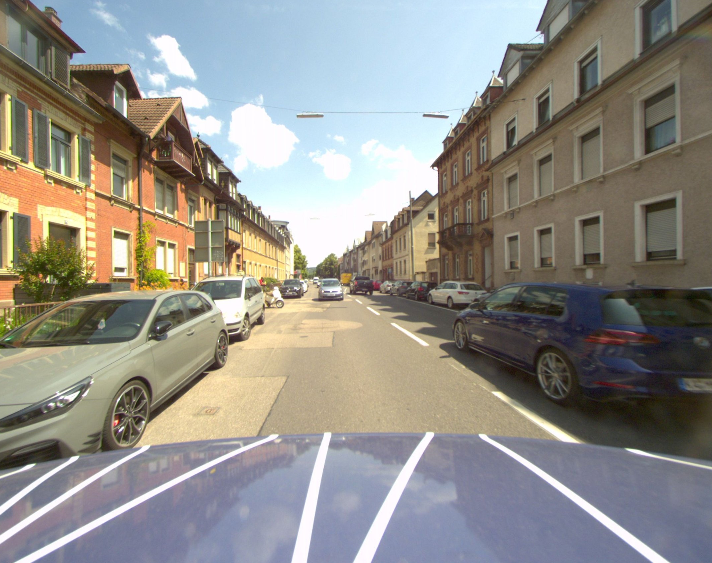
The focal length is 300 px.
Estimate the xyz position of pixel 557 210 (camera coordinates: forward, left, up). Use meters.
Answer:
(14.15, -8.67, 3.11)

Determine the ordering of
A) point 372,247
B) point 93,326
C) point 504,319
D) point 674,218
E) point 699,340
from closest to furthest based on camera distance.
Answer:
point 699,340, point 93,326, point 504,319, point 674,218, point 372,247

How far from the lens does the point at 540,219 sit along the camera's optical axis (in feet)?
50.0

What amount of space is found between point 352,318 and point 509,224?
1102cm

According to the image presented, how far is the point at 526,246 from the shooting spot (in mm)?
16268

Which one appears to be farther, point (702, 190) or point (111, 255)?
point (111, 255)

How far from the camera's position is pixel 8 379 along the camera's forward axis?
228 centimetres

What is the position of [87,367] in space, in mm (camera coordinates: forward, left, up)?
(2582, 2503, -803)

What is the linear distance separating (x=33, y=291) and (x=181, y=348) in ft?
19.8

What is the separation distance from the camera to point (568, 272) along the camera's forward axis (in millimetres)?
13648

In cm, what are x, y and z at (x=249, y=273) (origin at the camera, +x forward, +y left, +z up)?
(3167, 1171, 92)

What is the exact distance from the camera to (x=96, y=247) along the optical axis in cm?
1066

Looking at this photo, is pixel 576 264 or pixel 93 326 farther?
pixel 576 264

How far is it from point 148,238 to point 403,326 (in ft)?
40.7

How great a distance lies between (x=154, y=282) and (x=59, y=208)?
501cm

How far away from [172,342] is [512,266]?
17889mm

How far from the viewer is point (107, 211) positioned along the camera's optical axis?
443 inches

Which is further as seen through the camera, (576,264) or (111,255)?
(576,264)

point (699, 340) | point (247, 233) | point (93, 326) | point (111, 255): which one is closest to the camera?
point (699, 340)

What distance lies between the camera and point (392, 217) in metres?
49.7

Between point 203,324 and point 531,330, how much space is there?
4839 mm

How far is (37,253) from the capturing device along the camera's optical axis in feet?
22.3

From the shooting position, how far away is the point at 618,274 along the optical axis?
11405 millimetres
